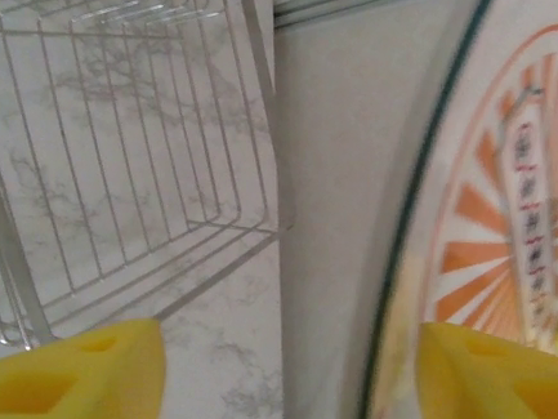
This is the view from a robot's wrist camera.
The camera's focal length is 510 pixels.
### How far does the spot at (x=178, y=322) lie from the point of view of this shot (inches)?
20.7 inches

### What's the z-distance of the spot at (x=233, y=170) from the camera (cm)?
63.8 centimetres

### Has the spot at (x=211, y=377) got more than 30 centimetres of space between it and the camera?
yes

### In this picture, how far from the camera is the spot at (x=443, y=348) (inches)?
3.1 inches

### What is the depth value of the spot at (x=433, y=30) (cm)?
70.5 centimetres

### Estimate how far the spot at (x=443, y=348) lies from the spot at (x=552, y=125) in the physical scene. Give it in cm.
7.9 centimetres

